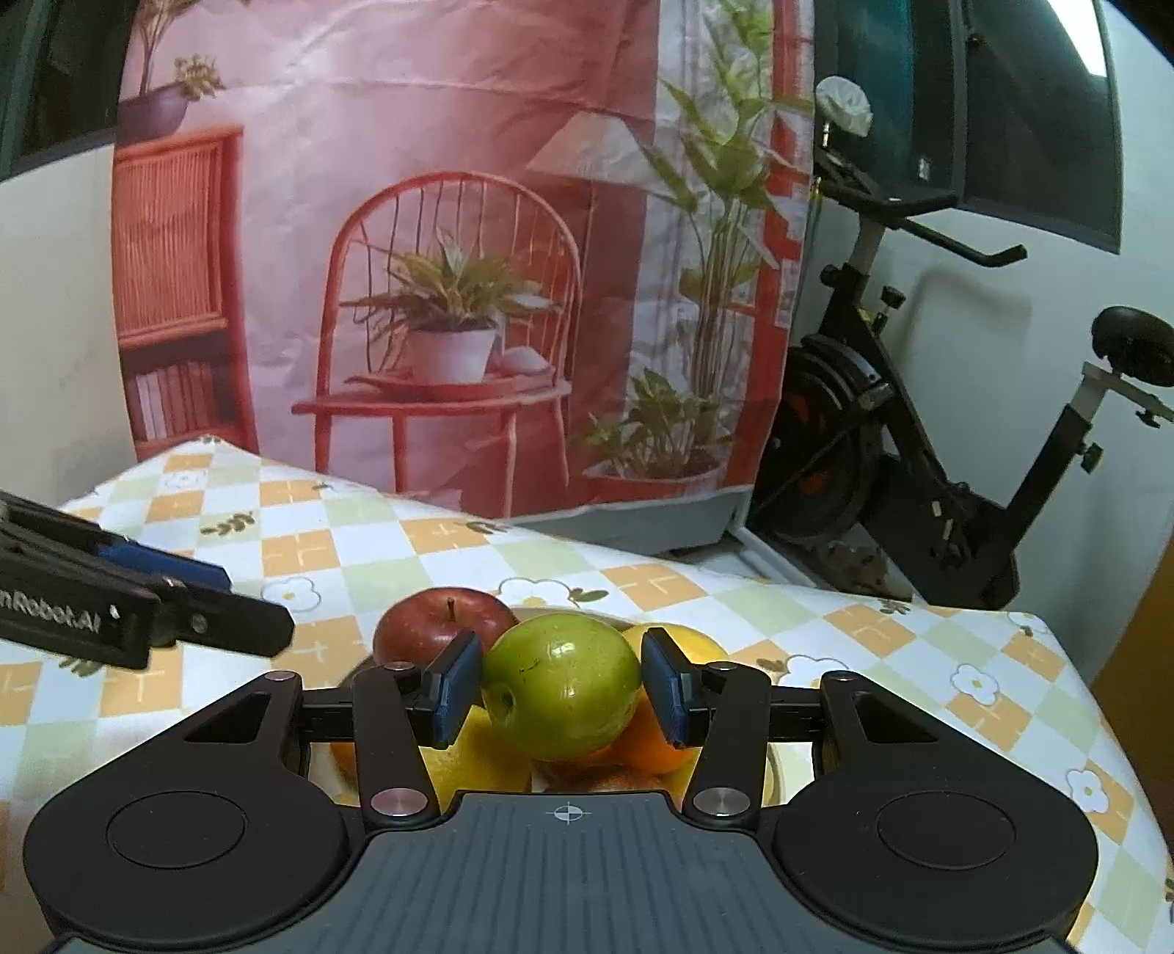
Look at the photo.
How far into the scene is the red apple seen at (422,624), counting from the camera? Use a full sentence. The red apple seen at (422,624) sits 218 mm from the camera.
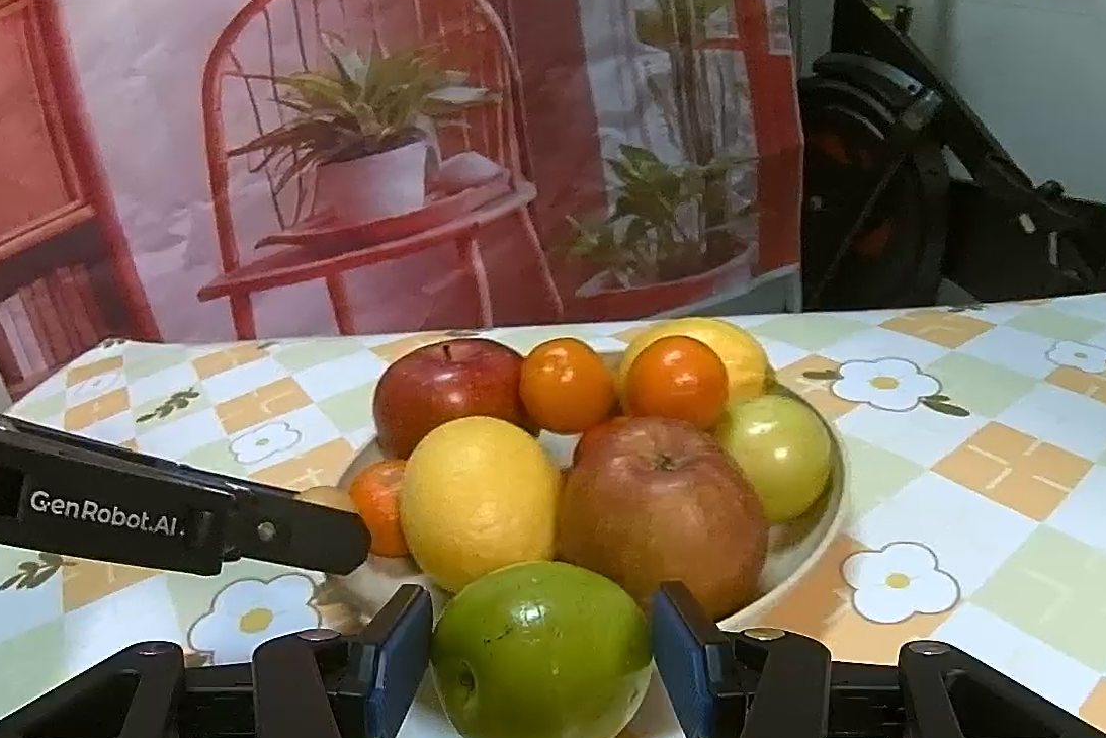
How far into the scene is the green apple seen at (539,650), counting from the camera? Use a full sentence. The green apple seen at (539,650) sits 133 mm from the camera.
